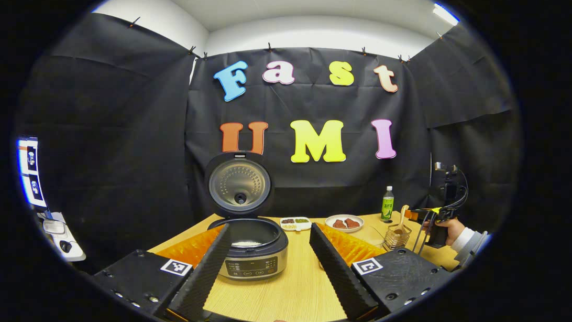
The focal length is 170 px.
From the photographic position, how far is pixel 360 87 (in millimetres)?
992

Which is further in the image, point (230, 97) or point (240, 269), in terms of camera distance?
point (230, 97)

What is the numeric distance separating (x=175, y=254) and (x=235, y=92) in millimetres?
1127

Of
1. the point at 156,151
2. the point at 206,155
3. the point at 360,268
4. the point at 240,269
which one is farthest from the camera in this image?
the point at 206,155

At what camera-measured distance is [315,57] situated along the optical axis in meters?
1.006

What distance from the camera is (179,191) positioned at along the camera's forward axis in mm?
906

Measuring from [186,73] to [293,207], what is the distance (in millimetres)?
1296

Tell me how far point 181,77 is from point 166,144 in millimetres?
552

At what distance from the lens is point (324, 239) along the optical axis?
117 mm

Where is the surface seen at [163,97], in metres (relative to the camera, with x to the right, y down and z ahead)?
(-0.756, -0.439, 0.759)

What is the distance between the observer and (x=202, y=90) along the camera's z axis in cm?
98.5

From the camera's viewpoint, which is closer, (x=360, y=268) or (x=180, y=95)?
(x=360, y=268)

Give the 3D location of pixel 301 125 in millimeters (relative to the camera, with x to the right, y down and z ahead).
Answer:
(99, -244, 998)

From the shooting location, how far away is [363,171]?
3.154 ft

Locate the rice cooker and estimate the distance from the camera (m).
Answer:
[251, 250], 0.338 m

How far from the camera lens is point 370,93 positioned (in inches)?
38.01

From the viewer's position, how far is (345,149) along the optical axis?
98.9cm

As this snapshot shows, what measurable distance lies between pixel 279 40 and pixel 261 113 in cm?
88.1
